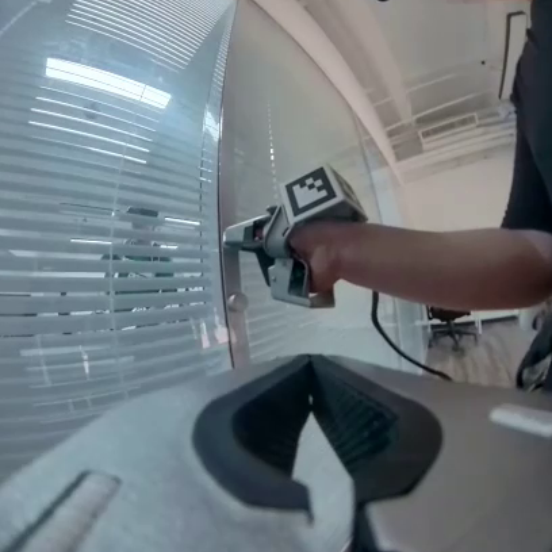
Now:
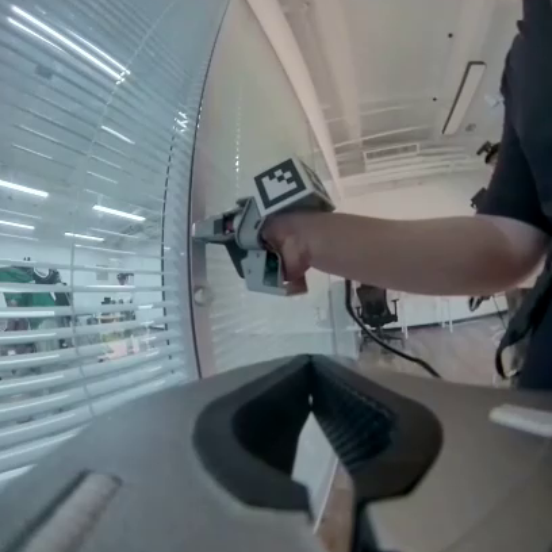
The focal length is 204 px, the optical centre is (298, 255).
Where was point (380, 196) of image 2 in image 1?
[444, 177]
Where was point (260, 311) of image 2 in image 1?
[306, 312]
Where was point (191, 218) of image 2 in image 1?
[221, 224]
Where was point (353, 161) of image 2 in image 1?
[409, 142]
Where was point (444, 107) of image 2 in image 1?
[495, 69]
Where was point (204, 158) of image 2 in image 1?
[233, 165]
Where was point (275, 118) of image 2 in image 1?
[311, 111]
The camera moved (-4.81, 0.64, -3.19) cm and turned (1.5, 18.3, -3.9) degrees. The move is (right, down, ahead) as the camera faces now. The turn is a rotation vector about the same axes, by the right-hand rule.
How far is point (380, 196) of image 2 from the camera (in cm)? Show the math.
In image 1: (444, 177)
Lens distortion: too large to triangulate
Depth by eye ≈ 333.8 cm
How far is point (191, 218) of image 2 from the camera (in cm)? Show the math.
In image 1: (221, 224)
Lens distortion: too large to triangulate
Depth by eye ≈ 31.6 cm
